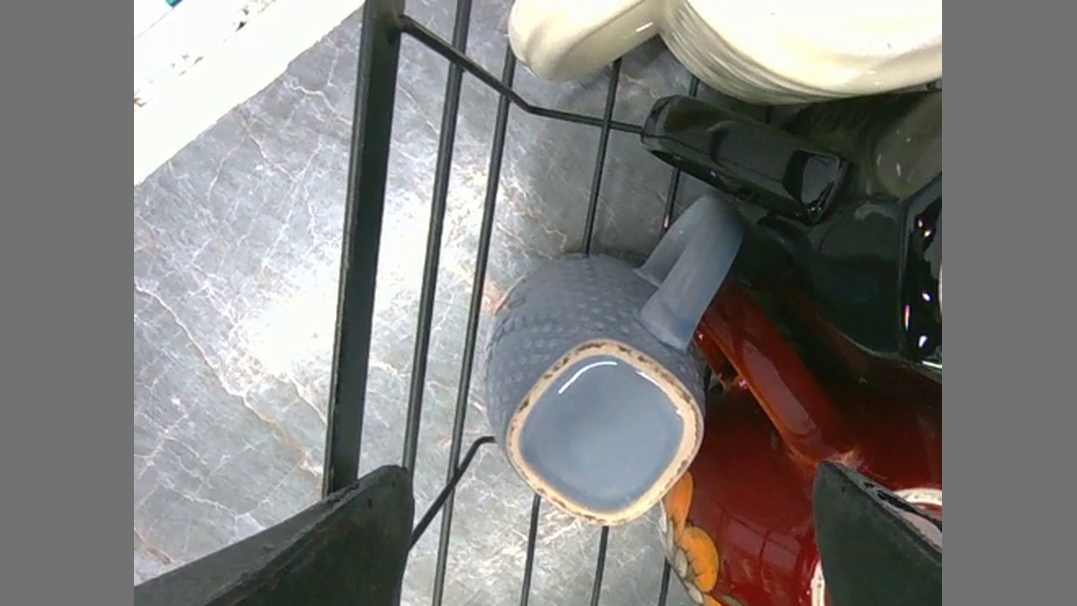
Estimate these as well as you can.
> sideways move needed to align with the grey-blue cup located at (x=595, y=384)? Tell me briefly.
For the grey-blue cup located at (x=595, y=384): 0.3 cm left.
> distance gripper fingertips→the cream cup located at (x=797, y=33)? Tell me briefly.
10.3 cm from the fingertips.
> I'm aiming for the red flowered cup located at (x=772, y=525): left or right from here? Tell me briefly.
right
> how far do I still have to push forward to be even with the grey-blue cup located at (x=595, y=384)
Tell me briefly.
2.5 cm along the approach axis.
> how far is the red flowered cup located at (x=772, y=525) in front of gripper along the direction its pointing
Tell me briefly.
Estimated 1.6 cm.
